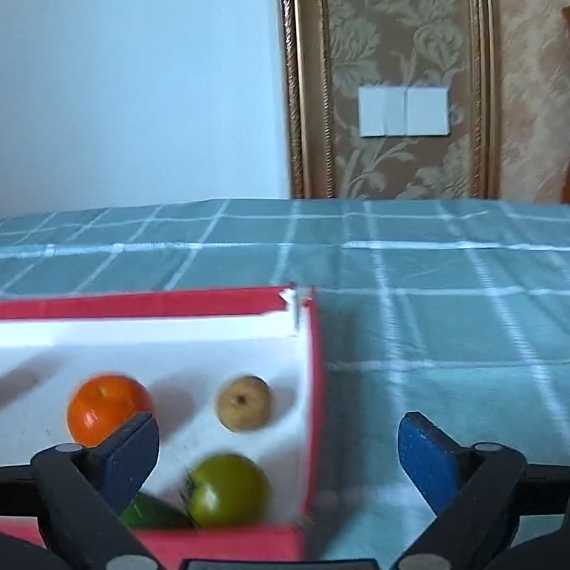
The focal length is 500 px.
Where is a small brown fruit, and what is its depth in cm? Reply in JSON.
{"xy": [244, 403], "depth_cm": 23.3}
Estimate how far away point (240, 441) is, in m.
0.240
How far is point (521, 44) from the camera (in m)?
0.845
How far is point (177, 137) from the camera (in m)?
0.868
